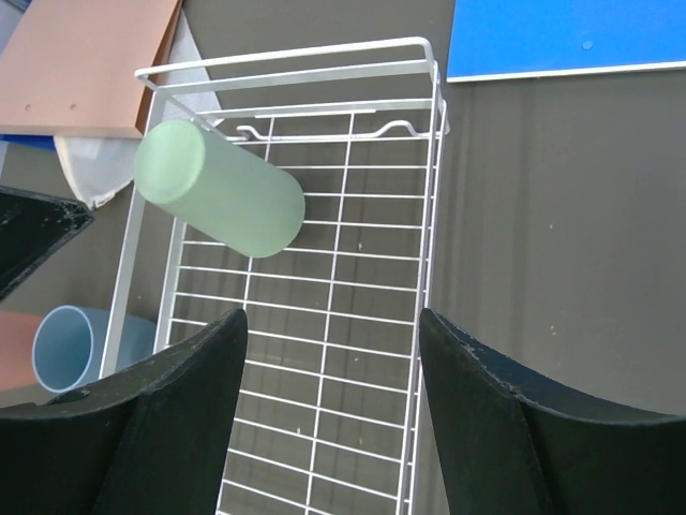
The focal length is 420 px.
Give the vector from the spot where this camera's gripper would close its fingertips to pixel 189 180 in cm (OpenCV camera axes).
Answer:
(-9.4, -7.1, 11.7)

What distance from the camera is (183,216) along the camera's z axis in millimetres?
295

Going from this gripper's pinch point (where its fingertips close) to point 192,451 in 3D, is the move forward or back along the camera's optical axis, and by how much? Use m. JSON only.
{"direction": "back", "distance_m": 0.056}

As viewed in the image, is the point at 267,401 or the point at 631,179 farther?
the point at 267,401

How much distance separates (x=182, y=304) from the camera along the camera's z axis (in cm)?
46.8

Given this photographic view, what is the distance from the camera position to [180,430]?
8.6 cm

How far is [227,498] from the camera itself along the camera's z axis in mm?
408

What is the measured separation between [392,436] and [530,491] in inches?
12.60

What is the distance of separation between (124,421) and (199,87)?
373 mm

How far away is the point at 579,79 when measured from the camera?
36.0 centimetres

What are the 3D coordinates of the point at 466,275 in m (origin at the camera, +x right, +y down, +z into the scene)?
(0.108, 0.012, 0.367)

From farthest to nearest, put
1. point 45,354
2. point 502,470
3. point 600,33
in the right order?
point 45,354
point 600,33
point 502,470

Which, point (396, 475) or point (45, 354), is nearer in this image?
point (396, 475)

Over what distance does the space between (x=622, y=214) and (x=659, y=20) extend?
15.8 centimetres

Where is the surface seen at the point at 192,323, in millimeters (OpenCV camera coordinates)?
(-164, 68, 457)

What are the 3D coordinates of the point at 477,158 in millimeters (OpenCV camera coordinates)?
(122, -93, 381)

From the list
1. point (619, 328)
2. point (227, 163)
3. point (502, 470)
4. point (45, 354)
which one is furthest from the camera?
point (45, 354)

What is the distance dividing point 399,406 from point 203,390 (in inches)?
11.68

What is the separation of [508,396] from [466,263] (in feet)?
0.996

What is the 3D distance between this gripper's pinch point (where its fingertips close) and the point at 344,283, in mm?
254

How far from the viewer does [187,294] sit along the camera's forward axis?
0.464 m

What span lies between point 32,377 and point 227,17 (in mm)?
464

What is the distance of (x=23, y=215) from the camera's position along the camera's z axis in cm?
19.5

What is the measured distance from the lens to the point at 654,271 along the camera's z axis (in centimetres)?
31.8

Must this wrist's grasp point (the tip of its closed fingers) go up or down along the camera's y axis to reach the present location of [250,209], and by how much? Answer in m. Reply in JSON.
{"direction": "up", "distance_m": 0.058}

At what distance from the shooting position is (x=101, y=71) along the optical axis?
54.1 centimetres

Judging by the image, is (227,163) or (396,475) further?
(396,475)
